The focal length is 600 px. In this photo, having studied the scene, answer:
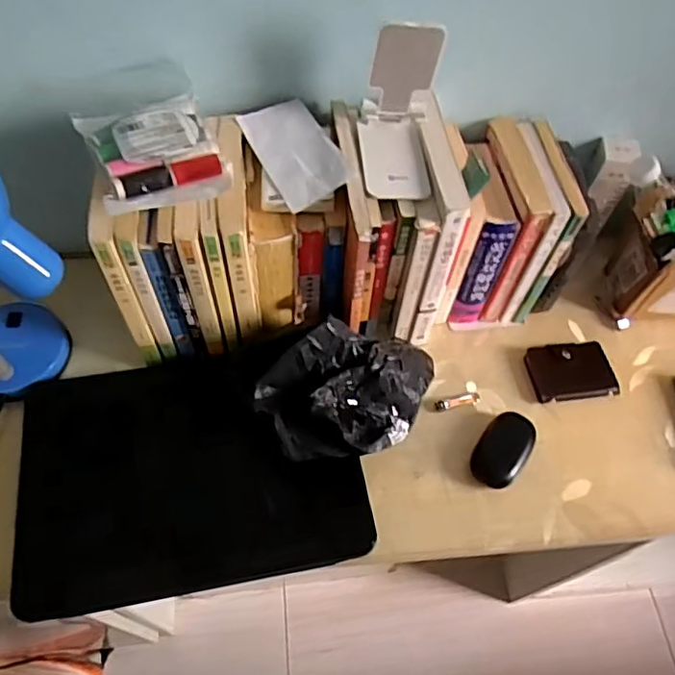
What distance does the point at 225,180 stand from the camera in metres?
0.55

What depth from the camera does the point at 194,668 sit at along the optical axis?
45.96 inches

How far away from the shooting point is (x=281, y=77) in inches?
24.82

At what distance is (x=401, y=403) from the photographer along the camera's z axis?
658 mm

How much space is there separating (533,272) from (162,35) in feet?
3.66

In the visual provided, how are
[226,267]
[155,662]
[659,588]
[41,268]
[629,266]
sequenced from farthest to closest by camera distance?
1. [659,588]
2. [155,662]
3. [629,266]
4. [226,267]
5. [41,268]

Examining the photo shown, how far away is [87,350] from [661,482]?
703 mm

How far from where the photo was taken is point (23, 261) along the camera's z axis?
0.51 meters

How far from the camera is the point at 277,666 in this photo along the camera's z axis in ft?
3.86

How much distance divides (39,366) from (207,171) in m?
0.33

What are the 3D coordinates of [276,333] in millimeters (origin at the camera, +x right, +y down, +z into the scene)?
(-73, -5, 718)

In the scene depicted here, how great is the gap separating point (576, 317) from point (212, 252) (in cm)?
50.6

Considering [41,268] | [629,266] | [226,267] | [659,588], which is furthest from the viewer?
[659,588]

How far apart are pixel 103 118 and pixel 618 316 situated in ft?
2.19

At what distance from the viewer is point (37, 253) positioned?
52.1 centimetres

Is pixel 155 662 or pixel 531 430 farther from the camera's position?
pixel 155 662

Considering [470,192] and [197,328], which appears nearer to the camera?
[470,192]

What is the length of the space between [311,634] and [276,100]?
1.02 meters

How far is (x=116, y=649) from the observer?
114.7 centimetres

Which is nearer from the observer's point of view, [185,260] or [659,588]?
[185,260]

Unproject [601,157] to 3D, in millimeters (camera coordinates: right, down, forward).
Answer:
(324, -221, 735)

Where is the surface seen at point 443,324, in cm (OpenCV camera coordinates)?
(14.1, -1.7, 79.2)

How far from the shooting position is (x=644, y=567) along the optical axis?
4.141 ft
